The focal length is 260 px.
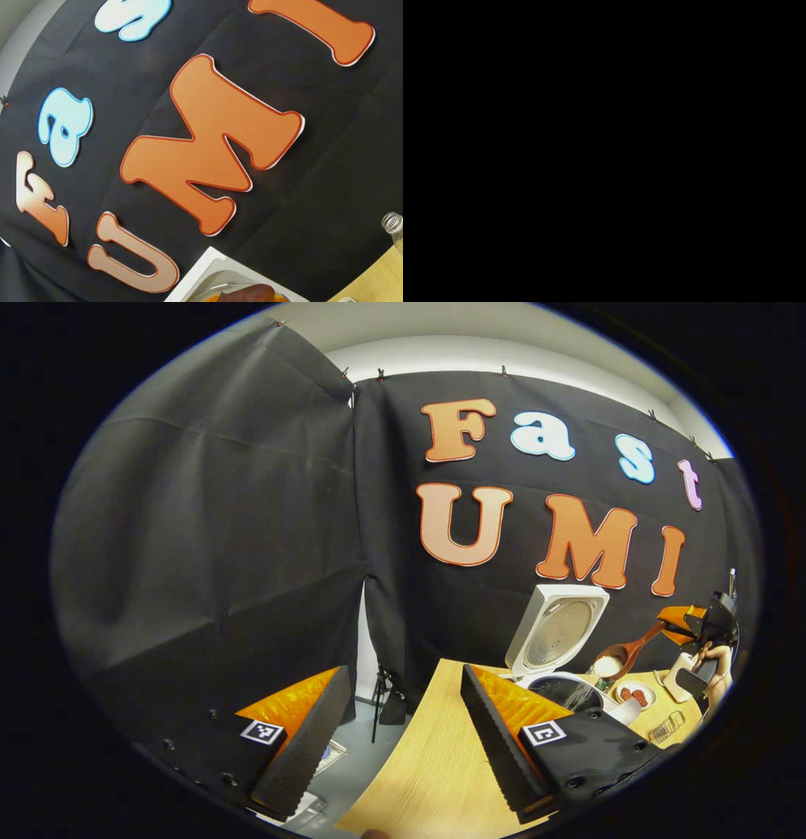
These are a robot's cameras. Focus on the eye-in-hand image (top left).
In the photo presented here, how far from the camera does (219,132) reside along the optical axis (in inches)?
20.03

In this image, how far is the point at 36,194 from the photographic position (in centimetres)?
71.0

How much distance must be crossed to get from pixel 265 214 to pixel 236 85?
32.0 cm

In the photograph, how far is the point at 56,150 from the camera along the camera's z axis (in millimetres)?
651

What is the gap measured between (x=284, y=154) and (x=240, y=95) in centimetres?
16.4

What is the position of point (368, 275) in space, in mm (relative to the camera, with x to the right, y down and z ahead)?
(390, 329, 418)

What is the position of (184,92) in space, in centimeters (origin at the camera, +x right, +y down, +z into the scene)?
(-3.8, -14.2, 51.8)

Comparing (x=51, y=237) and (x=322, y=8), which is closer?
(x=322, y=8)

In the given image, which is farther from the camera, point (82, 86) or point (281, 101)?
point (82, 86)

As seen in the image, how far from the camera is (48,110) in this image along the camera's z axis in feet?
2.124

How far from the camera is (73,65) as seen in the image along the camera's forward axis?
60.5 centimetres

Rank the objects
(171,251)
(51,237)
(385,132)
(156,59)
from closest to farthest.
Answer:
1. (385,132)
2. (156,59)
3. (171,251)
4. (51,237)

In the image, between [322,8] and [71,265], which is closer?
[322,8]

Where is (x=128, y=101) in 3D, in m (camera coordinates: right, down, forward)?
(-0.174, -0.134, 0.563)

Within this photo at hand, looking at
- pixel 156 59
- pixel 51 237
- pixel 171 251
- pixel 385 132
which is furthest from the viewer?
pixel 51 237

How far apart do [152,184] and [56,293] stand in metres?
0.718

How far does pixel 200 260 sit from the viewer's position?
27.0cm

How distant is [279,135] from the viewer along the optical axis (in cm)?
48.3

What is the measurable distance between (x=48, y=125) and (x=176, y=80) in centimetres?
43.7

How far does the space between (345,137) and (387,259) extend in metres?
0.347

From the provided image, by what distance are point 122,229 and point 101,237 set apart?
0.096 metres

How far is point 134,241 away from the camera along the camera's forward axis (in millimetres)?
618

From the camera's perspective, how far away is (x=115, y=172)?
0.595m
